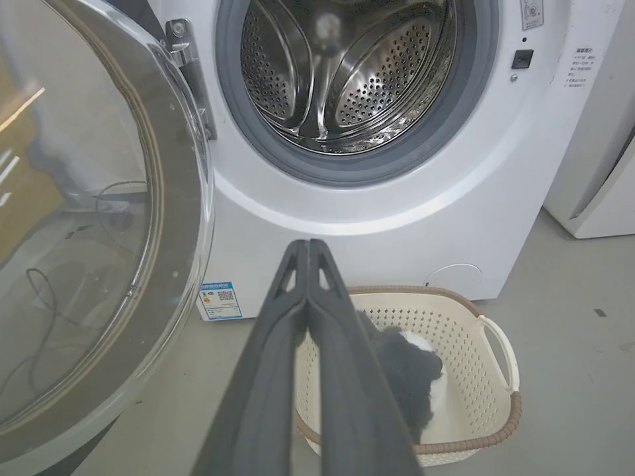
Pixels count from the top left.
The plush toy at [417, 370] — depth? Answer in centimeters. 39.7cm
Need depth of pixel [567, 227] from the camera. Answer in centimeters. 84.2cm
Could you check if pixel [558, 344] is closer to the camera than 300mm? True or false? false
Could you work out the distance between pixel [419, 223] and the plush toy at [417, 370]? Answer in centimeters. 23.0cm
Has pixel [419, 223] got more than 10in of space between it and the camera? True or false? true
